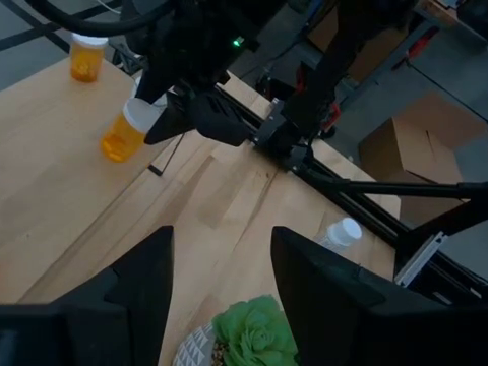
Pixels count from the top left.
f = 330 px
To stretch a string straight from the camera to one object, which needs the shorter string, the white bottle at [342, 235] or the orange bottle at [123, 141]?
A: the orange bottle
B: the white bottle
A
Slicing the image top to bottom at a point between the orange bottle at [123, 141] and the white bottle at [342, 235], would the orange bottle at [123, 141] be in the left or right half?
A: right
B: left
B
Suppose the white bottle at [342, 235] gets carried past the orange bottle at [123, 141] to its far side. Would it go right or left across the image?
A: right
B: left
B
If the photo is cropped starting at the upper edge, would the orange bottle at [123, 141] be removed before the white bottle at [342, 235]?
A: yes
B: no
A
